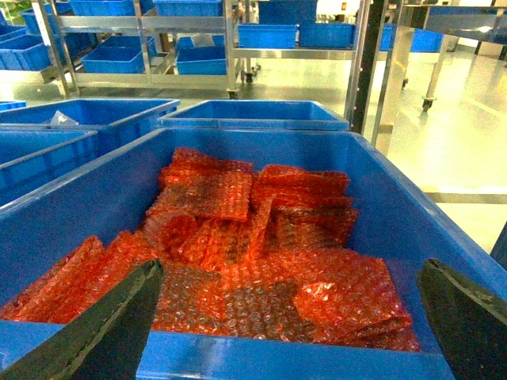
| axial distance tip to the big blue bin at 391,207 | 0.20 meters |
| fingertip-to-big blue bin at 391,207 lateral offset | 0.12 meters to the right |
